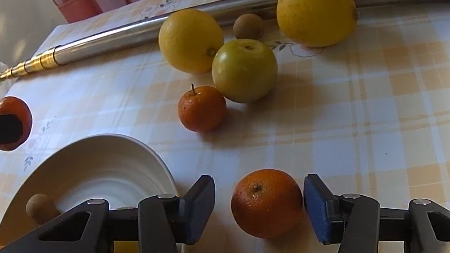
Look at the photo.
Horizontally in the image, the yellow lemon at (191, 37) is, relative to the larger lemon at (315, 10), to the left.
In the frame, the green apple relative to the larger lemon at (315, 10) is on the left.
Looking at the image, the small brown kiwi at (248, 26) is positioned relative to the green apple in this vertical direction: up.
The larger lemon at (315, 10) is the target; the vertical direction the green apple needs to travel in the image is up.
